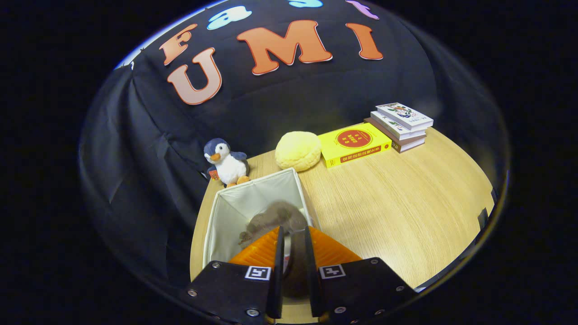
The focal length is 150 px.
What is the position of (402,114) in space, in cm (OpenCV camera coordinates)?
(45.1, -25.5, 45.3)

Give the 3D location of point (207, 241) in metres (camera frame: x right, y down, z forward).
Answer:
(-0.155, 0.150, 0.201)

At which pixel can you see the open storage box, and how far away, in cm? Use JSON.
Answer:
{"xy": [226, 207], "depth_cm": 30.2}

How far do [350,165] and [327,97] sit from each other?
38.7cm

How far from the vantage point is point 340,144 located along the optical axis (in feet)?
1.67

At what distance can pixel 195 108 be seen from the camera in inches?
22.68

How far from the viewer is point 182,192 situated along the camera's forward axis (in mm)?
729

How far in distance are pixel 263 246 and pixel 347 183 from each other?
1.204 ft

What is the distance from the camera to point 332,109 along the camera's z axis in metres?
0.64

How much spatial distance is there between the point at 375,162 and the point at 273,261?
46.8 cm

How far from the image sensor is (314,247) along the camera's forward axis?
0.315ft

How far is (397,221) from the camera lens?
0.27 meters

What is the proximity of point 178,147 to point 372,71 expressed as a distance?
1.17 metres

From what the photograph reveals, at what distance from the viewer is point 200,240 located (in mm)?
392

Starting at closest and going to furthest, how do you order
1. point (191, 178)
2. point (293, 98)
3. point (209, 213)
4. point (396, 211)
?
point (396, 211)
point (209, 213)
point (293, 98)
point (191, 178)

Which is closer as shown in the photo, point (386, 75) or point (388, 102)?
point (386, 75)

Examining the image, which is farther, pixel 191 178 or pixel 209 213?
pixel 191 178

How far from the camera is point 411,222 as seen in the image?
0.824ft
